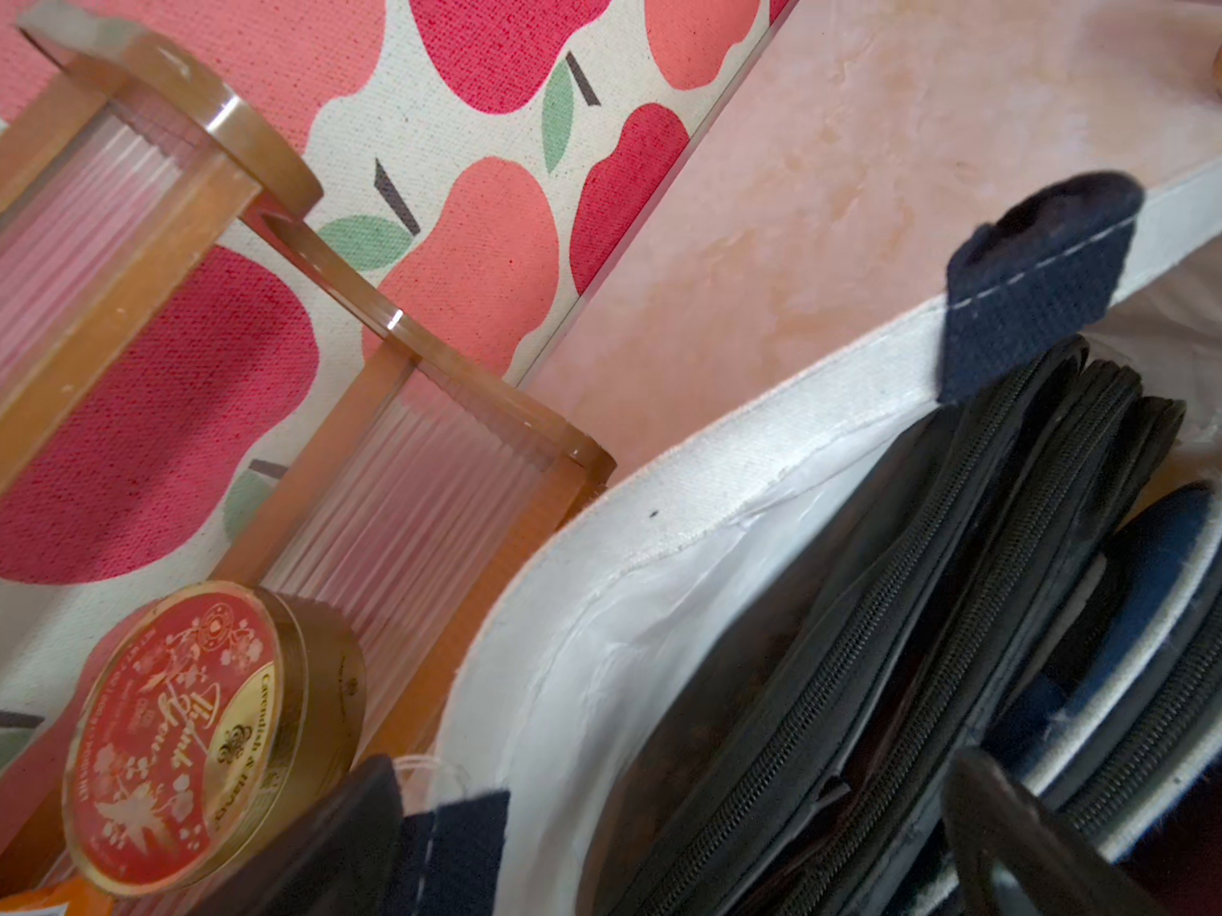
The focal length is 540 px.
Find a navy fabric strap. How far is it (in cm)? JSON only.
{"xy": [1035, 272], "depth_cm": 9.0}
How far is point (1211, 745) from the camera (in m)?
0.13
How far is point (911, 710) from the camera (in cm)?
14.8
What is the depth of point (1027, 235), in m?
0.09
